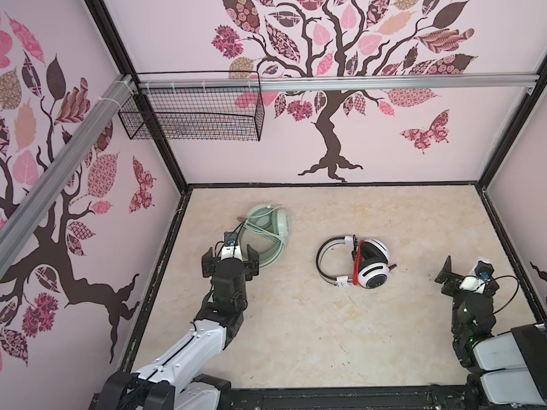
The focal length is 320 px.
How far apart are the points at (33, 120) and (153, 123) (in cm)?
41.7
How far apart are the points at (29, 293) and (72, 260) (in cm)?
11.6
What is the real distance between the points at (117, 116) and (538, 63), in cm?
118.3
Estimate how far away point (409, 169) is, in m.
1.23
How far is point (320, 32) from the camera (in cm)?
85.1
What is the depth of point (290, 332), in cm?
88.0
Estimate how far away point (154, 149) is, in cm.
107.5
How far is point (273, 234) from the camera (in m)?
1.00
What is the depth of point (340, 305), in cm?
92.5
